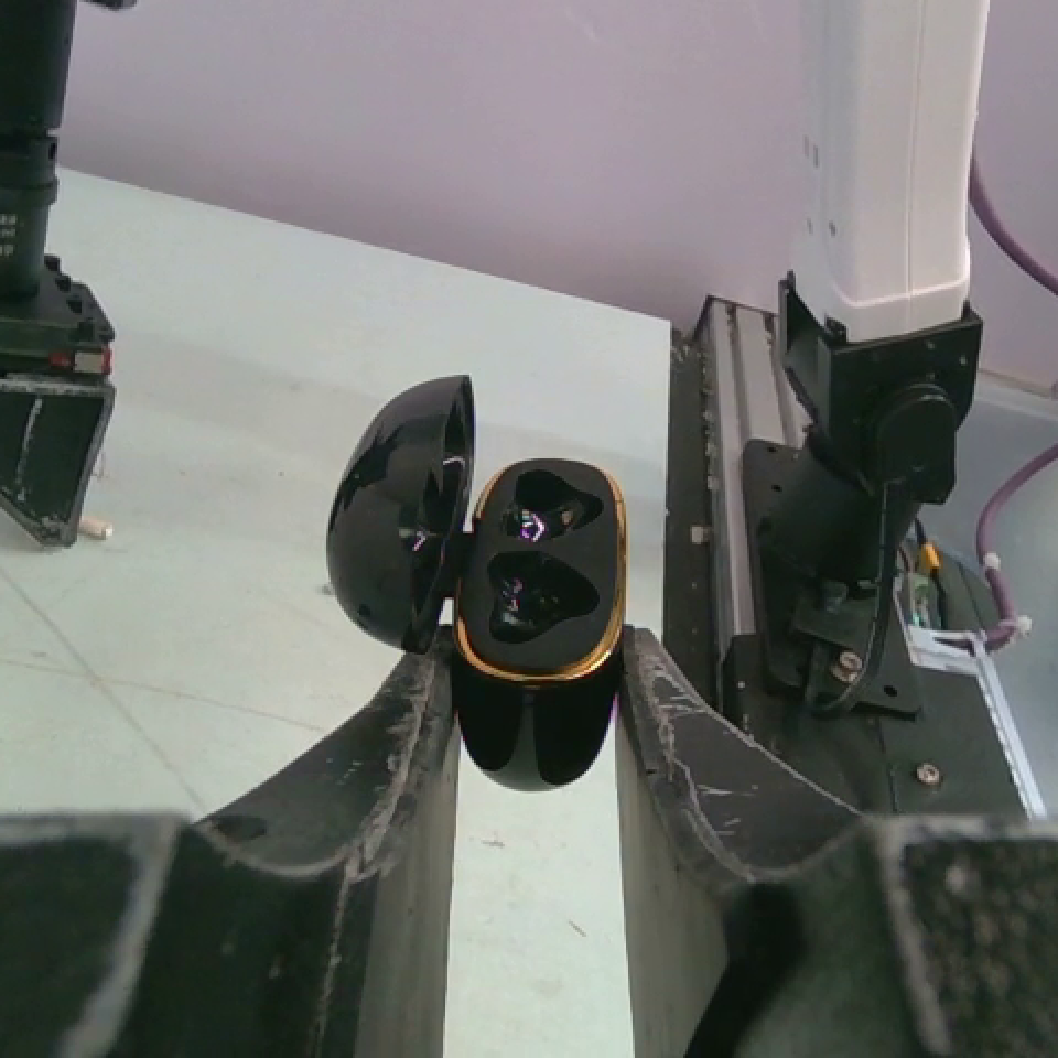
Give your best guess for how wide the glossy black dome at (402, 497) is.
A: 29 mm
B: 49 mm
C: 83 mm
D: 17 mm
Answer: D
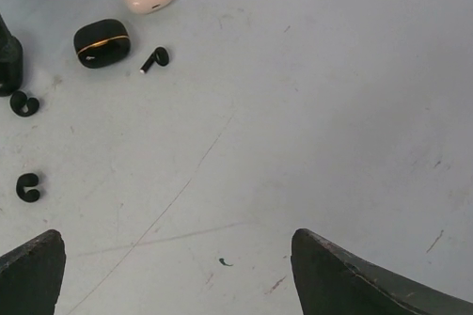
Give your best guess for how wide the black charging case is.
A: 14 mm
B: 52 mm
C: 22 mm
D: 34 mm
Answer: B
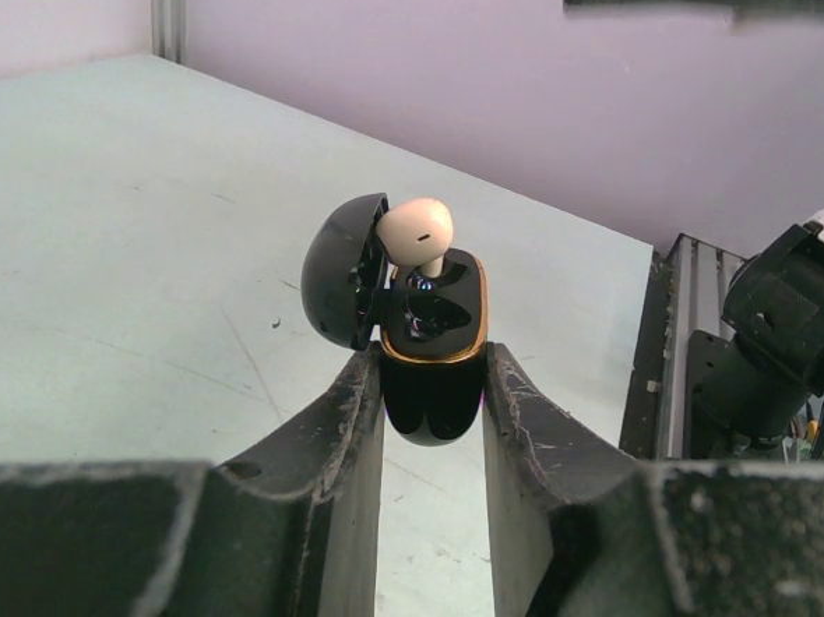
Give your best guess for how wide the beige earbud is.
A: 74 mm
B: 35 mm
C: 17 mm
Answer: C
